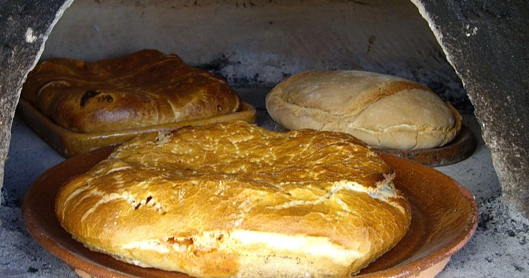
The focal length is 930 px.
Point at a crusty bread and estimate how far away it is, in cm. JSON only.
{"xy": [126, 93], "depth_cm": 144.9}
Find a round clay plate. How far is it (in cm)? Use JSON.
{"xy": [441, 152], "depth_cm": 138.4}
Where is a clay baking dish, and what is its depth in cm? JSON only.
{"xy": [113, 137], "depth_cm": 137.0}
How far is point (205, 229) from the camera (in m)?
0.976
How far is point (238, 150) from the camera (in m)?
1.117
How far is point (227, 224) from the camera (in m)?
0.975
